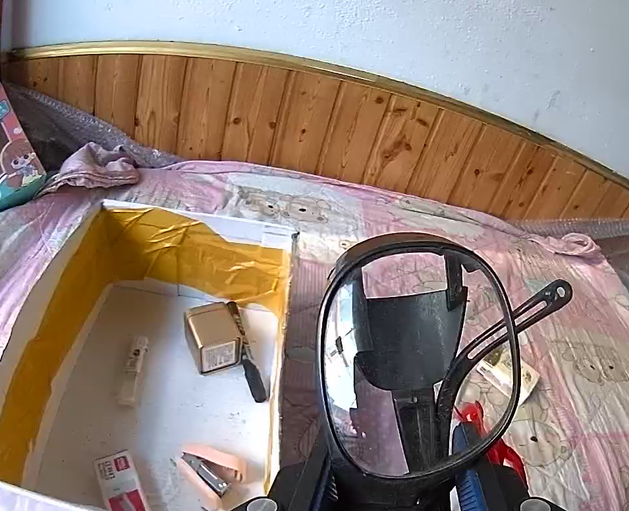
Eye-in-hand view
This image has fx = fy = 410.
Prompt: I need to know: is pixel (141, 309) nearer the camera than pixel (626, 303) is?
Response: Yes.

Prompt: How far back from the lens is pixel (443, 155)?
Response: 29 inches.

Prompt: What's the z-distance of pixel (220, 315) from the camera?
Response: 16 inches.

Prompt: What's the camera's distance to pixel (300, 387)?
Response: 16 inches.

Prompt: Tell me how far into the scene pixel (241, 64) sits, measured from the camera.
Response: 25 inches.

